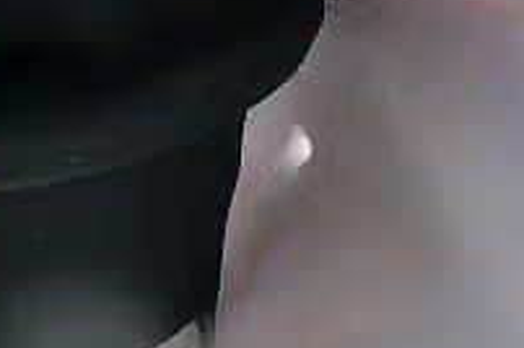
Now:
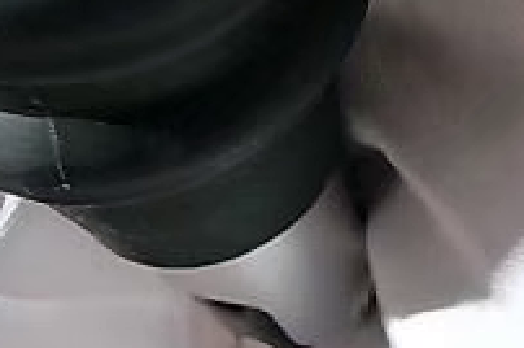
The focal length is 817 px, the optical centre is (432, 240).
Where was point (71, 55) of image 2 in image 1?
on the gripper
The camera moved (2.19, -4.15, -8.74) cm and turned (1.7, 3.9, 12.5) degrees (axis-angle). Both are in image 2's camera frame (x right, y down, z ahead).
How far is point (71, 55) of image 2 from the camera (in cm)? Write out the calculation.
In image 1: it moves with the camera, so can't triangulate
Depth by eye ~ 6.0 cm
